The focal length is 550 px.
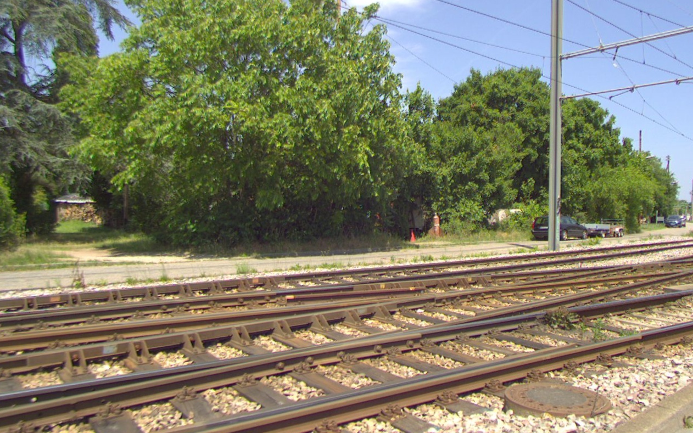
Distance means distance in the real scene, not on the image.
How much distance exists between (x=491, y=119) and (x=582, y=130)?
23.5ft

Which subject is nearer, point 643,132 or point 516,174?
point 516,174

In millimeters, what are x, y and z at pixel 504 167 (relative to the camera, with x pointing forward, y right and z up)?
(32571, 9497, 2835)

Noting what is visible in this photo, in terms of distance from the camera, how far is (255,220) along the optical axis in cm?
1992

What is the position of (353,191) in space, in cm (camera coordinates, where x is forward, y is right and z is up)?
(2106, 27, 94)

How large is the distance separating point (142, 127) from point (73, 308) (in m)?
11.0

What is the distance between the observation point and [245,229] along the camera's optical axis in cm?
1985

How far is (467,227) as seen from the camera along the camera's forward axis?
30.1m

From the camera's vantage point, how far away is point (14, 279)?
1201cm

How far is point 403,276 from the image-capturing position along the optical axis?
12.8 metres

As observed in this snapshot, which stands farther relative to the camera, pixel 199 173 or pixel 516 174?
pixel 516 174

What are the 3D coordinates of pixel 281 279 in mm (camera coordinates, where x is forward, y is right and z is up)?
(11224, -1317, -1245)

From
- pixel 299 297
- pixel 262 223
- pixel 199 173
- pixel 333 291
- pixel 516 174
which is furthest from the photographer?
pixel 516 174

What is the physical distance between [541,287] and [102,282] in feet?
29.6

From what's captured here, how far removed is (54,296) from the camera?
8464mm

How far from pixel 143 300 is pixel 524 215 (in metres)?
29.2

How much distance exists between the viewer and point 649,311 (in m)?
8.85

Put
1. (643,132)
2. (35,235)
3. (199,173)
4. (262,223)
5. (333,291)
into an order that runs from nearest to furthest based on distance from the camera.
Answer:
(333,291) → (199,173) → (262,223) → (35,235) → (643,132)

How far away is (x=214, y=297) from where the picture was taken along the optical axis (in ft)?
28.4

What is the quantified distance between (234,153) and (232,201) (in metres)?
1.99

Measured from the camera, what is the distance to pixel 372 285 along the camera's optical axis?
10.2m

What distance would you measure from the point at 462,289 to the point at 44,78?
29470 mm
